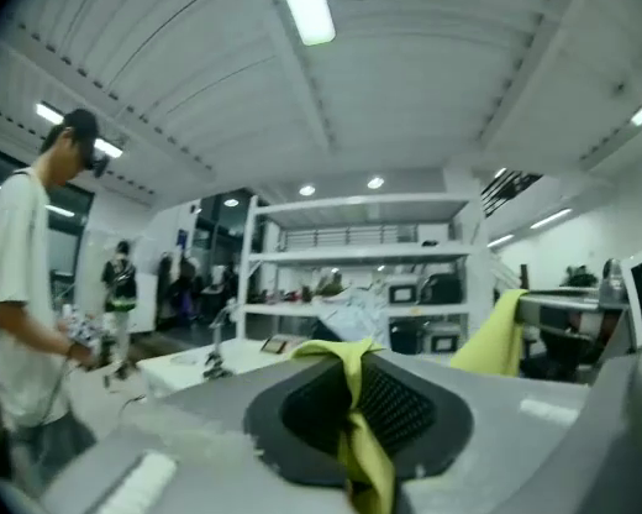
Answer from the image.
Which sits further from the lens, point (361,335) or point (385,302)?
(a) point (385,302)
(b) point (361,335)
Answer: a
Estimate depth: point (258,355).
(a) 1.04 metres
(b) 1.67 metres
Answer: a
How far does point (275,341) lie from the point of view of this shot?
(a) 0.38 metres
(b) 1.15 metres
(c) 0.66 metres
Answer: b
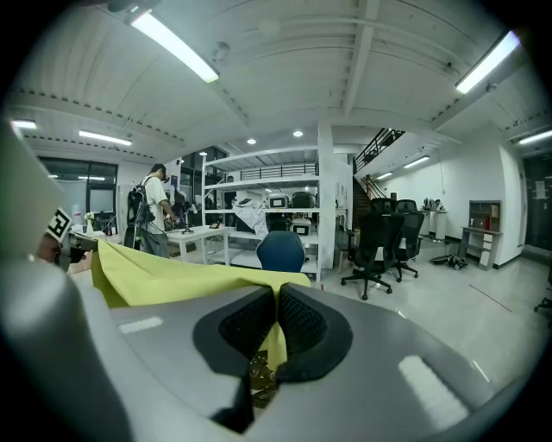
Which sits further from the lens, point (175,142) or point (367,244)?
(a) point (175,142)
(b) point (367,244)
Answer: a
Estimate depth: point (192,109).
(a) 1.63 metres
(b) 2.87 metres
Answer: a
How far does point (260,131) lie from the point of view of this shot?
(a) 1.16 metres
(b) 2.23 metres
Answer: b
